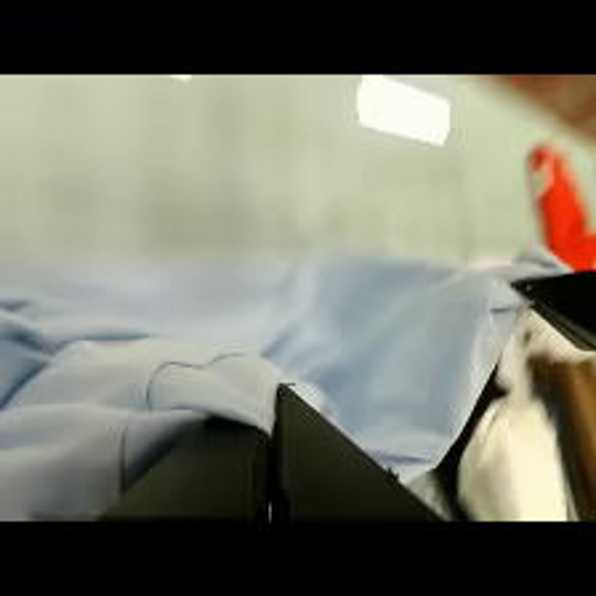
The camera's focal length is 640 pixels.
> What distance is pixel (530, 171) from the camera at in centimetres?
approx. 101.3 centimeters
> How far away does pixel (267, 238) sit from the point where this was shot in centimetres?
approx. 52.2 centimeters
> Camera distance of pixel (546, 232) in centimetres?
approx. 101.2 centimeters
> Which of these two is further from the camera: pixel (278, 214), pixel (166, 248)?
pixel (278, 214)
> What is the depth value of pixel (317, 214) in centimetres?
approx. 57.9 centimeters
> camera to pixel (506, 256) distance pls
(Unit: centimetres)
approx. 87.7 centimeters
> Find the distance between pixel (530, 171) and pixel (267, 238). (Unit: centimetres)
approx. 65.9 centimeters
